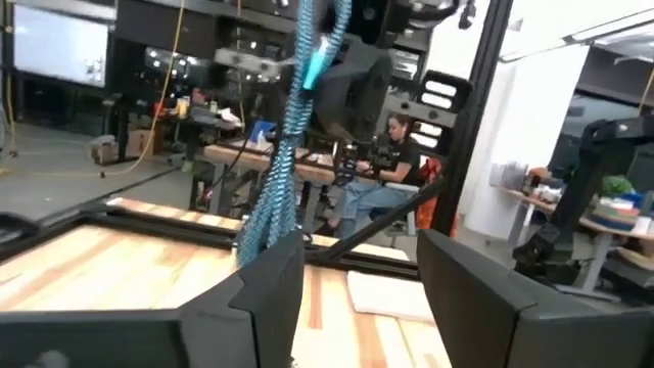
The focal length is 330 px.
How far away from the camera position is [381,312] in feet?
1.88

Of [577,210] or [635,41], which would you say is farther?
[635,41]

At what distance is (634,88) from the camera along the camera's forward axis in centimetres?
450.3

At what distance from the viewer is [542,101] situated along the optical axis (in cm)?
376.6

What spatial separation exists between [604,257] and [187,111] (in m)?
4.78

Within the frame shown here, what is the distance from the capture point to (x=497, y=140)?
12.691 ft

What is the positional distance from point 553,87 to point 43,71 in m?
6.18

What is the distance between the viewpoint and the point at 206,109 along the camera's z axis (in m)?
4.12

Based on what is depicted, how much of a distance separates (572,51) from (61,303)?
186.43 inches

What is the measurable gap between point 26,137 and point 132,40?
6.334ft

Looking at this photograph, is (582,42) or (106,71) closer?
(582,42)

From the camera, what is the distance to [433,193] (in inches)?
27.28

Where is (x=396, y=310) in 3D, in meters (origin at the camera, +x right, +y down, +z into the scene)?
(0.118, 0.218, 0.583)

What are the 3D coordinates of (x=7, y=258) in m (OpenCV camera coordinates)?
(-0.495, 0.109, 0.503)

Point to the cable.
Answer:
(281, 174)

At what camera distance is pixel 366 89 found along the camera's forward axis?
0.721ft

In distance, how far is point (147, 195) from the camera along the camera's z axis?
10.875 feet

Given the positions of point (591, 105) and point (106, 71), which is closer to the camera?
point (106, 71)
